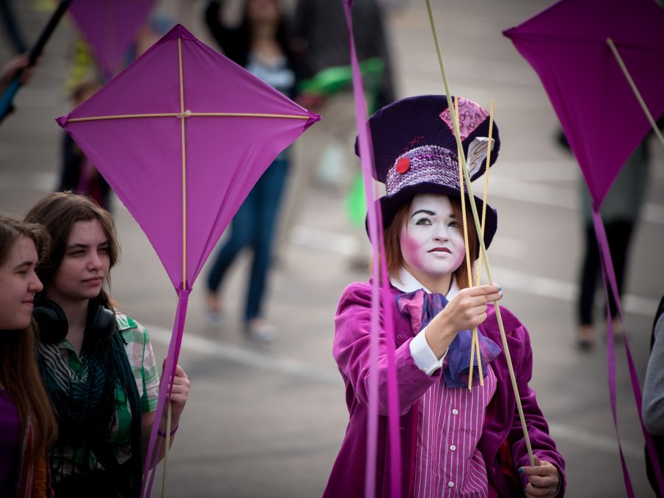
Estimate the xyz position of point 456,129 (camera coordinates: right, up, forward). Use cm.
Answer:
(35, 33, 514)

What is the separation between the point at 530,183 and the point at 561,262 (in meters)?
5.17

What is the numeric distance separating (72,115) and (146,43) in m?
10.8

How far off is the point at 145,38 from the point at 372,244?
1161 cm

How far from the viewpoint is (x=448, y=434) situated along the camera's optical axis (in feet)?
17.7

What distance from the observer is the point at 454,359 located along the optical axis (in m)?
5.41

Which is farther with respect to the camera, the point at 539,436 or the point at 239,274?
the point at 239,274

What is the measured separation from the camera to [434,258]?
5.58 metres

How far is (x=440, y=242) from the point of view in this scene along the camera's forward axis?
221 inches

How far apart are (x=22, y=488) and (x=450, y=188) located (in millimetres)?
1549

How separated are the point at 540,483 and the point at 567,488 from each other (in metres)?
4.33

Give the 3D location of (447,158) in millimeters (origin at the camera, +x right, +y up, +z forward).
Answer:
(357, 280, 5679)

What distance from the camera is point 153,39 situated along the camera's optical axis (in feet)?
58.8

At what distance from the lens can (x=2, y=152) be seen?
21.9m

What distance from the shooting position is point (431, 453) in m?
5.39

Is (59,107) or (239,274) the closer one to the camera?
(239,274)

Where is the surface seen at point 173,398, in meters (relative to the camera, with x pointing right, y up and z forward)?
(-0.50, -0.47, 5.76)

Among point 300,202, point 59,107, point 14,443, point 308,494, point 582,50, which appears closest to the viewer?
point 14,443

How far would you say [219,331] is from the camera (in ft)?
44.3

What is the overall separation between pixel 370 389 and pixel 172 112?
1.38m

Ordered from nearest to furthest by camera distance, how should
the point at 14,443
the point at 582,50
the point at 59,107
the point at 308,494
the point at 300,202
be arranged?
the point at 14,443, the point at 582,50, the point at 308,494, the point at 300,202, the point at 59,107

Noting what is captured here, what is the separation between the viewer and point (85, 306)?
18.8 ft

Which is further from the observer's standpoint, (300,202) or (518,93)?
(518,93)
